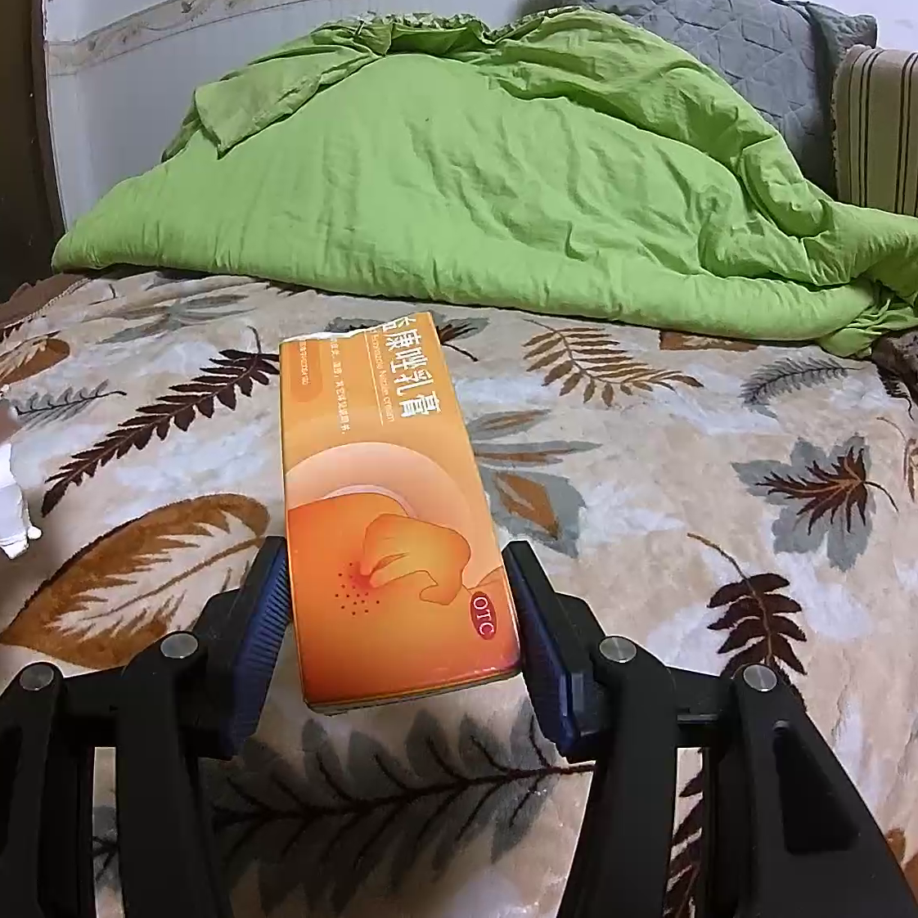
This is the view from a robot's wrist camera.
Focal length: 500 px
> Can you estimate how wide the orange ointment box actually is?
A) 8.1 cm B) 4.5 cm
B
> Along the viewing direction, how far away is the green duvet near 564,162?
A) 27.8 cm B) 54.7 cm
B
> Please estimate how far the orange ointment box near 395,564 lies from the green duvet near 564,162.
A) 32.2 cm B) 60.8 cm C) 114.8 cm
B
